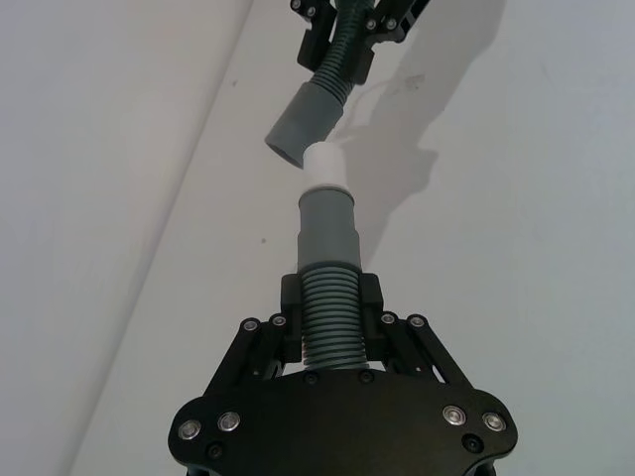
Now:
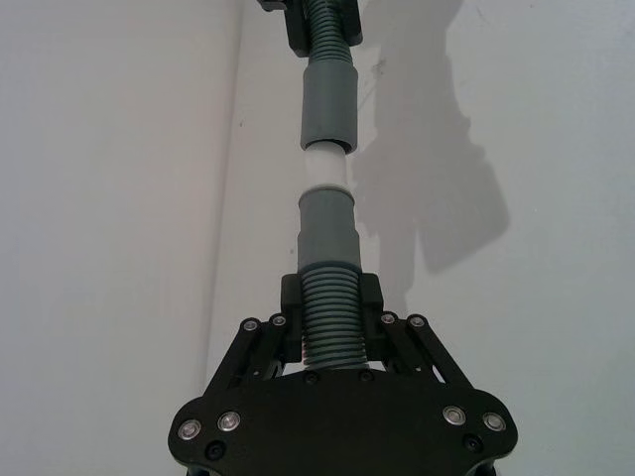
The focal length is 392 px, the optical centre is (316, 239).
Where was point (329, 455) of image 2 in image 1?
on the gripper
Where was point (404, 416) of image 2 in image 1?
on the gripper
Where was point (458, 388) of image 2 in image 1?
on the gripper
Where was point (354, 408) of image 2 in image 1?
on the gripper
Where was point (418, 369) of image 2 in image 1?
on the gripper
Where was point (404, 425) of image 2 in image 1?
on the gripper
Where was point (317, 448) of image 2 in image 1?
on the gripper
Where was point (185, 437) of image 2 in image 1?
on the gripper
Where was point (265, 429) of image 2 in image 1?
on the gripper
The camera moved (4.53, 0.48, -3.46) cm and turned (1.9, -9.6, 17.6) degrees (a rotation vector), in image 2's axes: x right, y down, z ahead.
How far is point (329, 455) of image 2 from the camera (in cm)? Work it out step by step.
In image 1: it moves with the camera, so can't triangulate
Depth by eye ≈ 9.6 cm
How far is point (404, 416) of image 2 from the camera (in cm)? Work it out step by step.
In image 1: it moves with the camera, so can't triangulate
Depth by eye ≈ 10.7 cm
